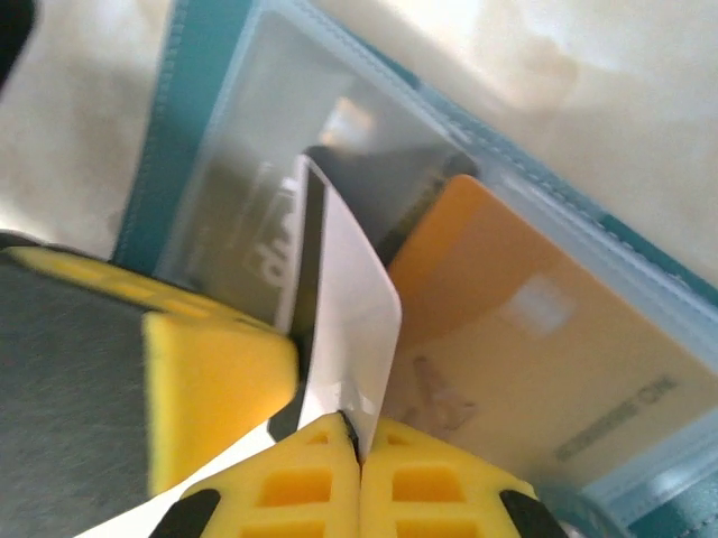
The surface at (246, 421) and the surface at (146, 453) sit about 2.2 cm from each other.
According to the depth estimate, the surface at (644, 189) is 8.0 cm from the camera.
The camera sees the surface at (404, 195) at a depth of 9.9 cm.
